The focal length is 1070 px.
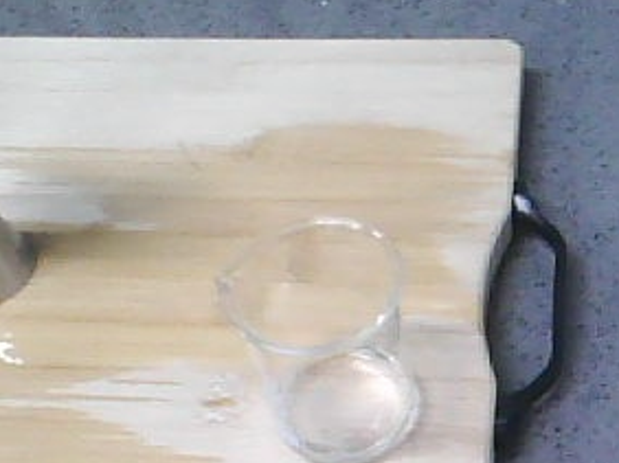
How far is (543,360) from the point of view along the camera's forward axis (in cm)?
34.6

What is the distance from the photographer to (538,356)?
0.35 meters

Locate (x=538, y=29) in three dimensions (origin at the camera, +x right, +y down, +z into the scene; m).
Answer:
(0.101, -0.089, 0.475)

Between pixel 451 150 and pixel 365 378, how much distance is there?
113mm

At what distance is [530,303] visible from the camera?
365 mm

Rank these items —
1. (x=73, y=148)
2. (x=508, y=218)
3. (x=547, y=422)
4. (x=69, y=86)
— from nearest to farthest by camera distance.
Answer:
(x=547, y=422) → (x=508, y=218) → (x=73, y=148) → (x=69, y=86)

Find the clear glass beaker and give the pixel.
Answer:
(323,345)

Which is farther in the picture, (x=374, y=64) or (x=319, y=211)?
(x=374, y=64)

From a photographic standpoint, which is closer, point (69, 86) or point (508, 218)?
point (508, 218)

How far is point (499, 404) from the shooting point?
0.32 meters

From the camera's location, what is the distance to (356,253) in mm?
373

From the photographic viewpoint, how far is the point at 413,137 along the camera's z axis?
41.0 centimetres

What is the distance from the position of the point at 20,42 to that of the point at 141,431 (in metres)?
0.22

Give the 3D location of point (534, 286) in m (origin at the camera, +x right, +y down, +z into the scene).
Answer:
(0.079, 0.019, 0.371)

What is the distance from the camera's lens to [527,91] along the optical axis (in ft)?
1.46

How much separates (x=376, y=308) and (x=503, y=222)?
0.189ft

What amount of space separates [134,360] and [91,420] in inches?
0.95

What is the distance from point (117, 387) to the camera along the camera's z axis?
34.9 cm
